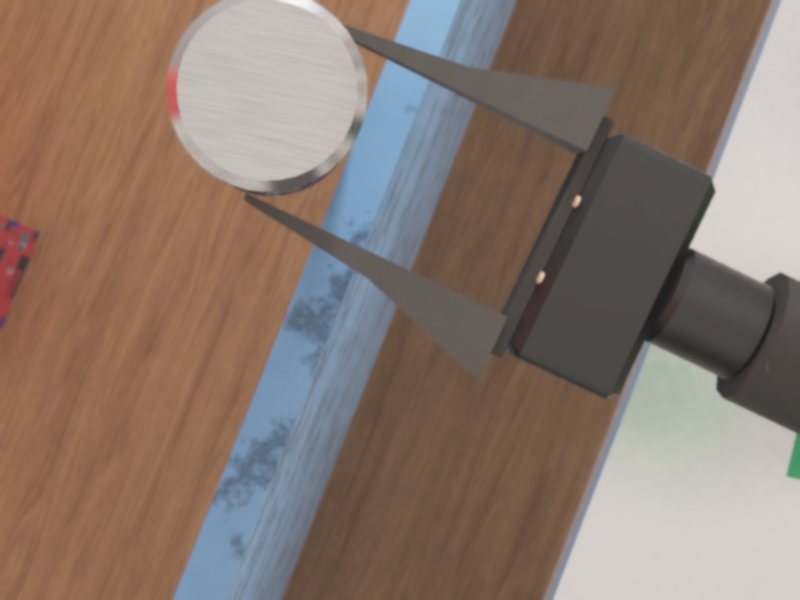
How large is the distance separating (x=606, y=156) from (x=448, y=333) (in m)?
0.096

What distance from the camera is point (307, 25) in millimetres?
536

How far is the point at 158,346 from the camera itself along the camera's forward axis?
5.241ft

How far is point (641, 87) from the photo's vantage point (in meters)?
1.614

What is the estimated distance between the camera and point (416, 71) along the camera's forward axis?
593 mm

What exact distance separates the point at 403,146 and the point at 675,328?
0.461ft

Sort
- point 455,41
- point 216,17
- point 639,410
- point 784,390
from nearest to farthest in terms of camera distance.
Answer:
point 216,17 → point 784,390 → point 455,41 → point 639,410

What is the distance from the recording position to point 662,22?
5.309 ft

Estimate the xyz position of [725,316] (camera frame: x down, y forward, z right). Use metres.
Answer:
(0.007, 0.588, 0.131)

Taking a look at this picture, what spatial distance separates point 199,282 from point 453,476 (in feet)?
1.144

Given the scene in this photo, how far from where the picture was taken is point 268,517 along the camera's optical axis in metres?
0.708

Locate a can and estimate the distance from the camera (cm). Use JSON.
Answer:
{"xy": [267, 94], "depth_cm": 53.7}

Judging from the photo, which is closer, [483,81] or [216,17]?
[216,17]

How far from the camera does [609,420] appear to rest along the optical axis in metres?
1.592

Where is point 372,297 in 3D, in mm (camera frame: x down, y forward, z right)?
(-2, 909, -17)

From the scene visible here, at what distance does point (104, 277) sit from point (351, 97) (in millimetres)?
1107

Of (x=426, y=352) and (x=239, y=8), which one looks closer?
(x=239, y=8)

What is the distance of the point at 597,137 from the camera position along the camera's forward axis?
0.594m
